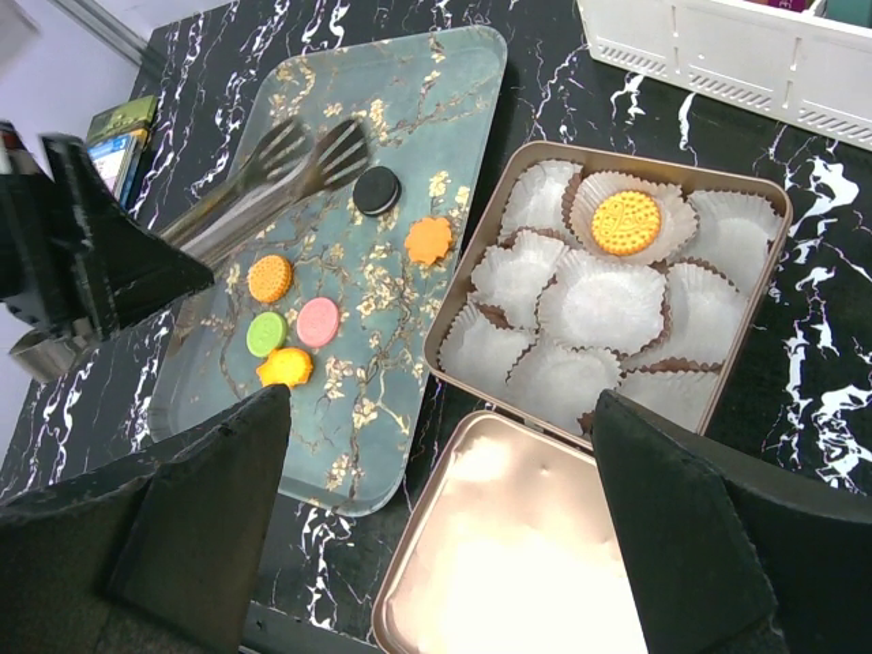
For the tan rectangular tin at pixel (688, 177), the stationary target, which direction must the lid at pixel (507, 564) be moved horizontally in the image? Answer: right
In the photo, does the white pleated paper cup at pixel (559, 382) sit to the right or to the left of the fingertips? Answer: right
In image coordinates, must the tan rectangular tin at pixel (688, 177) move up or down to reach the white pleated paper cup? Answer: down
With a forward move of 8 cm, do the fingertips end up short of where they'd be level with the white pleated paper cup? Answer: yes
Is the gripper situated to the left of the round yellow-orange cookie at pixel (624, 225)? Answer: yes
